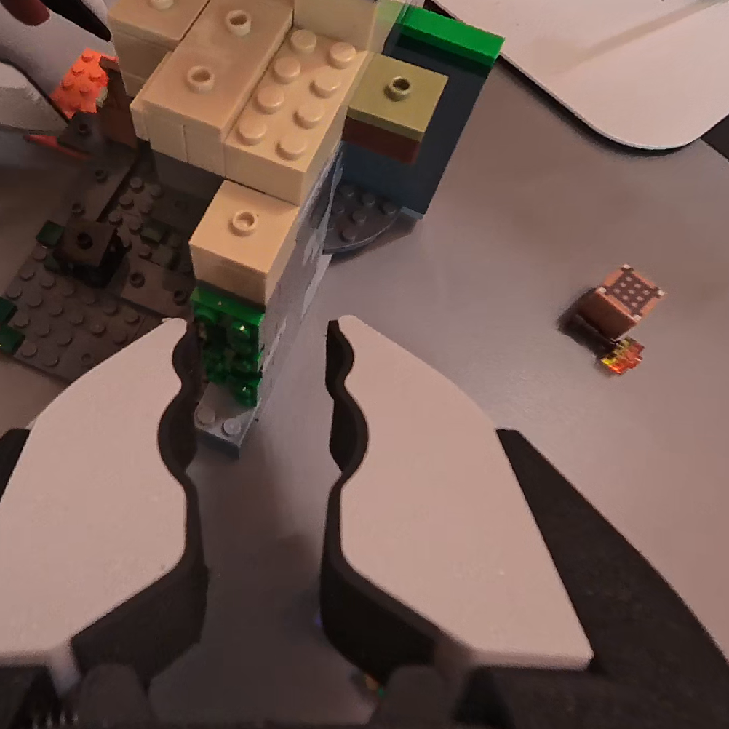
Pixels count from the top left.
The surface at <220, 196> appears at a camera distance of 0.11 metres.
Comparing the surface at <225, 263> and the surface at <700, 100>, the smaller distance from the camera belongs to the surface at <225, 263>.
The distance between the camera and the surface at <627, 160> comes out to 0.25 metres.
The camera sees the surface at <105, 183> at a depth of 0.19 metres.
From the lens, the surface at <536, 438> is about 0.20 metres away.
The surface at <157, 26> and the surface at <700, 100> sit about 0.23 metres from each other.
